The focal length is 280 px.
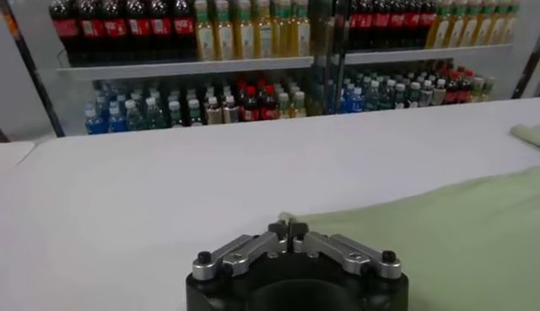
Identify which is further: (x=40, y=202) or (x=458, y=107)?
(x=458, y=107)

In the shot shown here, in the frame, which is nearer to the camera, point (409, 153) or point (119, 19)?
point (409, 153)

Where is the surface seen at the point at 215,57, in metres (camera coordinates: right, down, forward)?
(-0.200, -0.372, 1.016)

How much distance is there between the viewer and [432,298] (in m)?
0.188

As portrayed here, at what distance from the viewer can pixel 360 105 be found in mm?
1214

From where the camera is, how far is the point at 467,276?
20.2cm

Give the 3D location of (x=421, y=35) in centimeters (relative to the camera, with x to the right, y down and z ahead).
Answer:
(64.8, -53.3, 118.1)

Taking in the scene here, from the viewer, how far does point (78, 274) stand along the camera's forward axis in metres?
0.201

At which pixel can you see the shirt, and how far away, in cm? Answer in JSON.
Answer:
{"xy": [440, 228], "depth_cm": 24.1}

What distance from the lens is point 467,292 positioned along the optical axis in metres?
0.192

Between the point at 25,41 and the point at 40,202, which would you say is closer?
the point at 40,202

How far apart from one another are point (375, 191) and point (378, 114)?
194mm

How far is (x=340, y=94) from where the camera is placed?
3.565ft

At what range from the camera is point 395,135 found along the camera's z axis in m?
0.379

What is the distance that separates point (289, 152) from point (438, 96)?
128.1 centimetres

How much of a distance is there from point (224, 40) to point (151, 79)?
1.342 feet

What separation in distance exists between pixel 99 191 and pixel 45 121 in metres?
1.700

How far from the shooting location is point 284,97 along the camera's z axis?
1133mm
